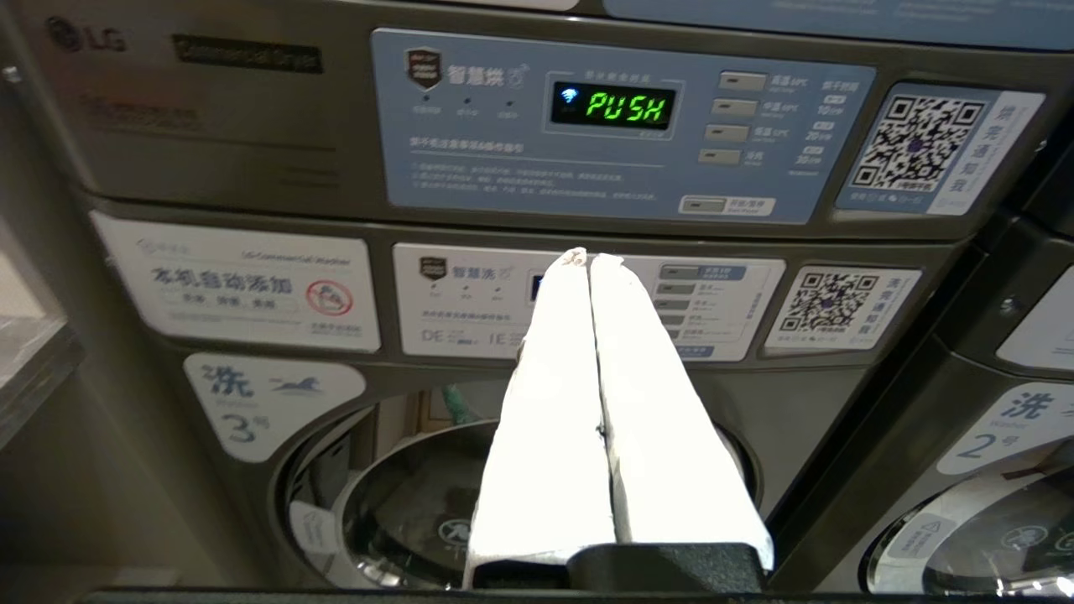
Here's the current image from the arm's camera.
<question>When you look at this photo, can you tell me which of the two, the QR sticker at 926,124 or the square code sticker at 844,300, is positioned farther away from the camera that took it? Return JSON.</question>
<answer>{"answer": "square code sticker"}</answer>
<question>Depth estimate for the matt white label at 240,286, please. Use cm. Return JSON.</question>
<answer>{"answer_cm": 40.3}</answer>
<question>Based on this photo, what's the distance between the matt white label at 240,286 and the QR sticker at 926,124? Use cm. Return JSON.</question>
<answer>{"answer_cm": 47.3}</answer>
